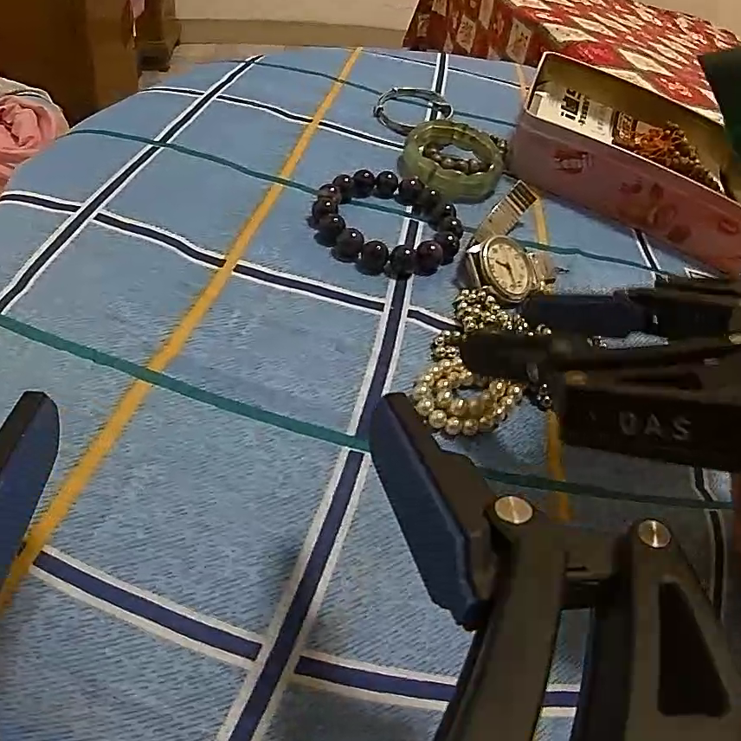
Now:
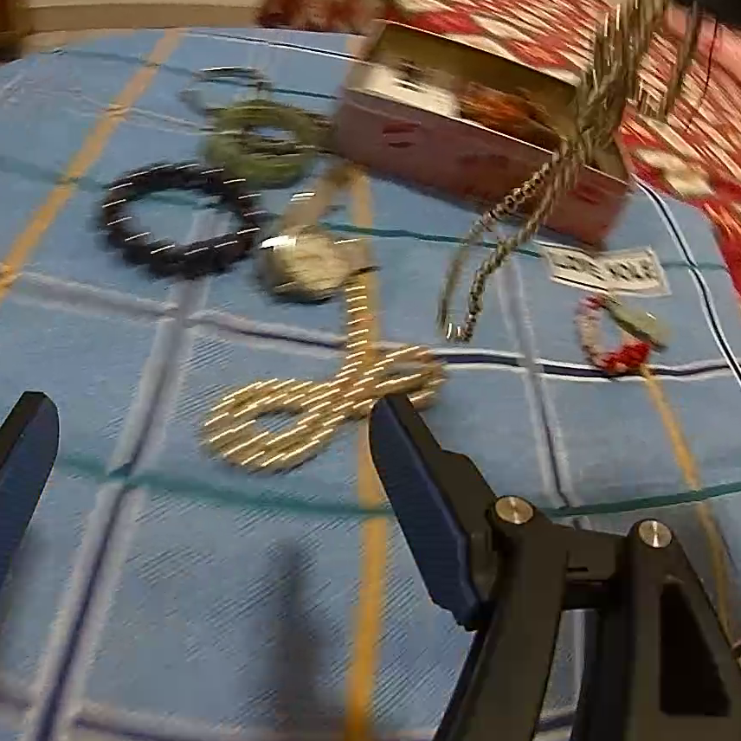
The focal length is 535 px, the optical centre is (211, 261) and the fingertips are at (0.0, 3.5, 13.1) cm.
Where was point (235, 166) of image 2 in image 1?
[429, 180]
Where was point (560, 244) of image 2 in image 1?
[703, 271]
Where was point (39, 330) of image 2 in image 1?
[261, 312]
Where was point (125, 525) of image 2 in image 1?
[354, 485]
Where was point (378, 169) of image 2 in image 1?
[550, 191]
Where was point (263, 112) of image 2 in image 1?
[452, 132]
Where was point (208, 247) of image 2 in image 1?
[414, 250]
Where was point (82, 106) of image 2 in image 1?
[277, 114]
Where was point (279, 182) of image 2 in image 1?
[469, 197]
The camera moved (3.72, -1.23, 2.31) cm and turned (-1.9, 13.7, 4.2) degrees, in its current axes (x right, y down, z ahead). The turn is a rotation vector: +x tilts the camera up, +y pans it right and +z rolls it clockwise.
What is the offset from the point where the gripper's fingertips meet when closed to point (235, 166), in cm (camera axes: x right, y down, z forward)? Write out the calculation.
Match in image 1: (429, 180)
Lens distortion: too large to triangulate
Depth by eye ≈ 29.2 cm
Right of the camera = (x - centre x) · depth / focal length = (235 - 211) · 29.2 / 535 = 1.3 cm
Down from the camera = (y - centre y) · depth / focal length = (166 - 261) · 29.2 / 535 = -5.2 cm
Offset = (right, down, depth) - fingertips = (1.3, -5.2, 29.2) - (0.0, 3.5, 13.1) = (1.3, -8.7, 16.1) cm
Between the fingers? no
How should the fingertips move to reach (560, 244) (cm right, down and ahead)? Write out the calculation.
Match in image 1: (703, 271)
Lens distortion: too large to triangulate
Depth by eye ≈ 27.0 cm
Right of the camera ≈ 20.9 cm
Down from the camera ≈ -1.0 cm
Offset = (right, down, depth) - fingertips = (20.9, -1.0, 27.0) - (0.0, 3.5, 13.1) = (20.9, -4.5, 13.9) cm
Between the fingers? no
